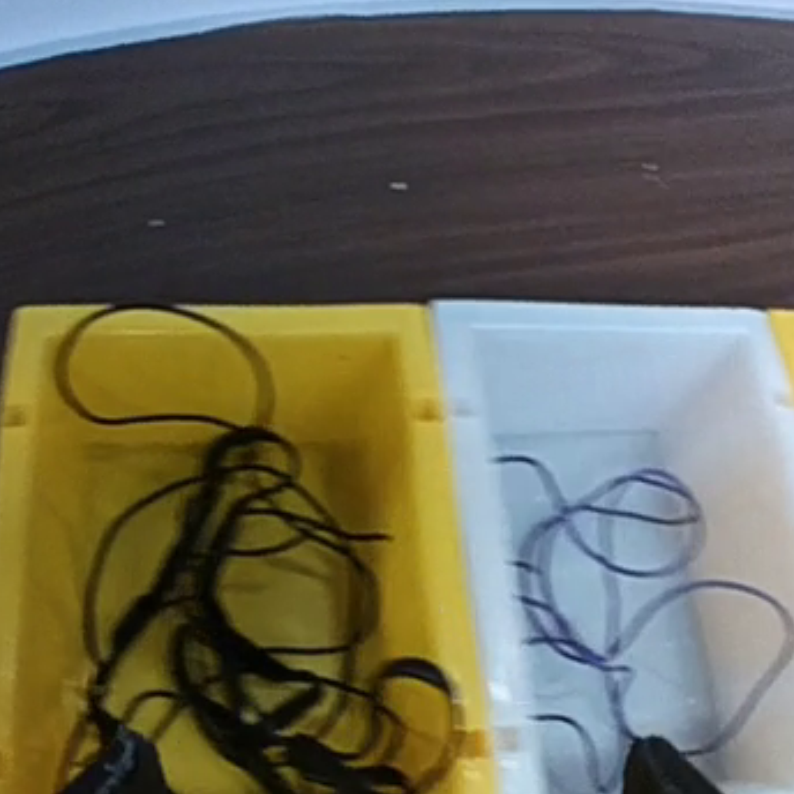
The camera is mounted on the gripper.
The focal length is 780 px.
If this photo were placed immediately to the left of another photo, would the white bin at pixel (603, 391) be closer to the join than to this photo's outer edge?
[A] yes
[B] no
A
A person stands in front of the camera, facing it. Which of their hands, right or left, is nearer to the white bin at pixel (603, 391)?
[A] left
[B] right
A
